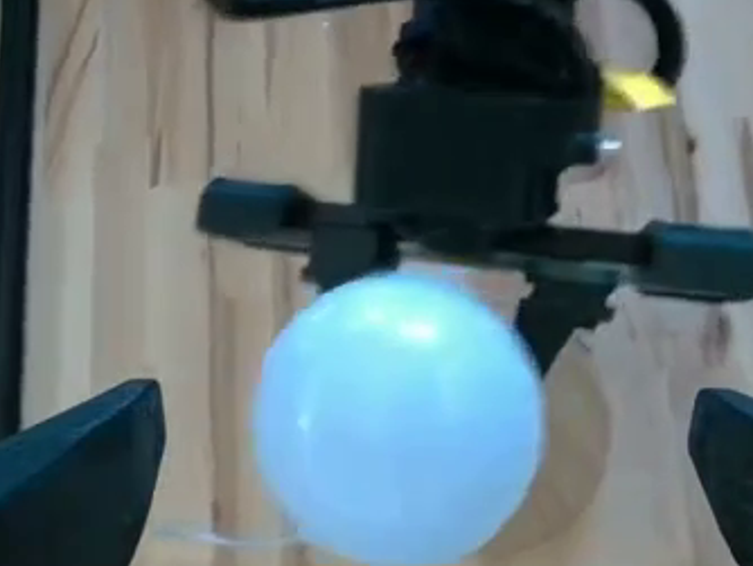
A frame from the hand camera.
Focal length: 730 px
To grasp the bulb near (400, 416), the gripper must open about 0.061 m.
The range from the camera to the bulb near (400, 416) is 0.141 m.
